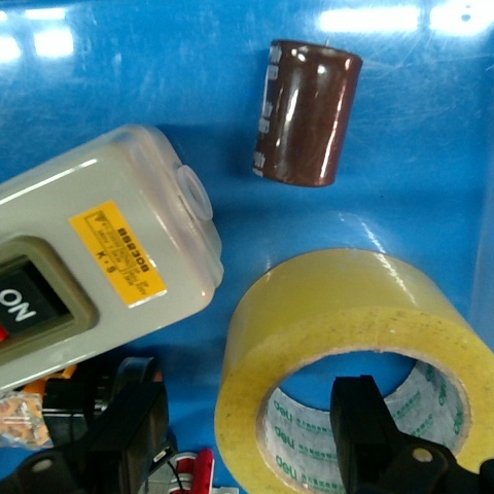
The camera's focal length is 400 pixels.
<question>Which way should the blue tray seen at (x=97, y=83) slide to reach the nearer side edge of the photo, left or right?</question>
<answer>left</answer>
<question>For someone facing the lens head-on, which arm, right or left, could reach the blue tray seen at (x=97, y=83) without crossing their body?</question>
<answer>right</answer>
